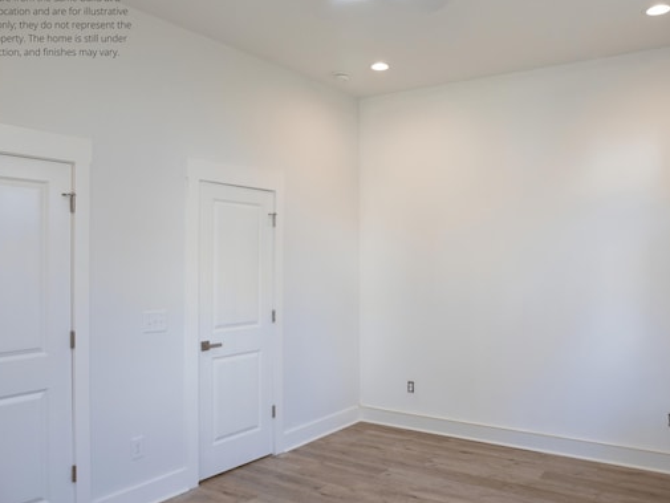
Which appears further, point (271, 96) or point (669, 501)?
point (271, 96)

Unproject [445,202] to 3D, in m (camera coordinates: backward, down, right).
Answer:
(-4.93, -0.44, 0.98)

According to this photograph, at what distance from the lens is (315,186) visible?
16.0ft

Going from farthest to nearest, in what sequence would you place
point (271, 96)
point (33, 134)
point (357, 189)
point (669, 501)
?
point (357, 189)
point (271, 96)
point (669, 501)
point (33, 134)

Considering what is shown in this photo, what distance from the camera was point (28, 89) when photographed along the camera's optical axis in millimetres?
2915

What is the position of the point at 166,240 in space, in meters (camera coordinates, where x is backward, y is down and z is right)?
(-3.61, -0.07, -1.09)

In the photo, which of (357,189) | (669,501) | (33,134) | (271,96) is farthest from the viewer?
(357,189)

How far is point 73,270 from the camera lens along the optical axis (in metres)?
3.08

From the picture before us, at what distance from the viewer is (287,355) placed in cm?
453

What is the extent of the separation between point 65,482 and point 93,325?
85 cm

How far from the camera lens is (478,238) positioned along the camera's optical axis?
475 cm

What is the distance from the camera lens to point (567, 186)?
4.38 meters

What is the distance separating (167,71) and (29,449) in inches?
93.5

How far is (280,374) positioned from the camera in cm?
443

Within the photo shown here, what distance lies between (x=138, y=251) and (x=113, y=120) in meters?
0.80

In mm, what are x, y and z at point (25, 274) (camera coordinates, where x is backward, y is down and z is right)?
(-2884, 117, -1600)

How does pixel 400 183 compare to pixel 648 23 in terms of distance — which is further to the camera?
pixel 400 183

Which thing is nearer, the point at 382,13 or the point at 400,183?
the point at 382,13

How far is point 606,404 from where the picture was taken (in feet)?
13.7

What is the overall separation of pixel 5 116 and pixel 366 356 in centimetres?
366

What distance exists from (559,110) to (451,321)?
196 centimetres

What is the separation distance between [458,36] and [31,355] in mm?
3302

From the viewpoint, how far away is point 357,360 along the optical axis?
5.40 meters
